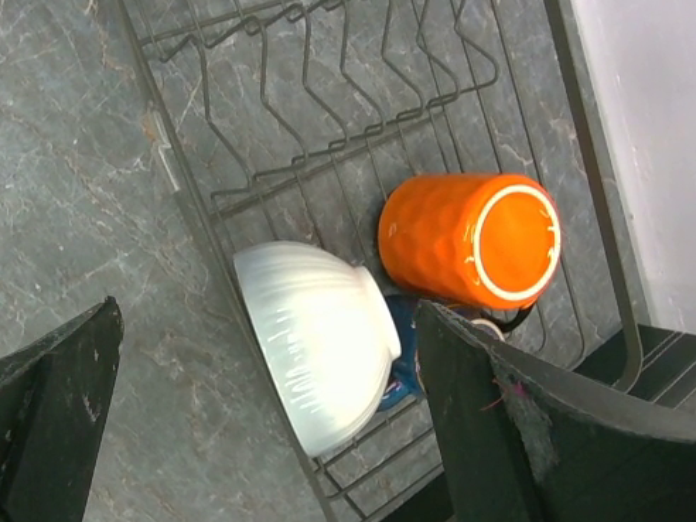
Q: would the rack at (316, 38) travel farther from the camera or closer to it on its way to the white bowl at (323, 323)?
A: closer
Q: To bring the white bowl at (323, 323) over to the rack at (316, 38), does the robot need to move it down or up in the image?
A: up
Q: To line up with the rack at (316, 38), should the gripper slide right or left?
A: right
